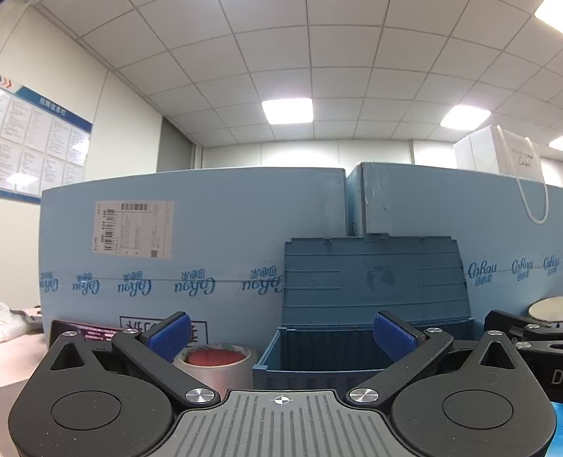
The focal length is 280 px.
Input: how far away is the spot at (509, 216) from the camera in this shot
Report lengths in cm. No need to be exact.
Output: Its depth is about 31 cm.
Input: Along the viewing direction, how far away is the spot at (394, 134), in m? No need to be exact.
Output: 3.85 m from the camera.
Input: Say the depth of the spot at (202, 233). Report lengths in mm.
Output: 338 mm.
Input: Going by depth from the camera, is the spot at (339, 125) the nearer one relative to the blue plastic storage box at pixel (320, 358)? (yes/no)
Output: No.
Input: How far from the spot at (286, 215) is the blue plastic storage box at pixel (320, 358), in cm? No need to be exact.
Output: Roughly 17 cm.
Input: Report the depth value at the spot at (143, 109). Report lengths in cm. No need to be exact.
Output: It's roughly 276 cm from the lens.
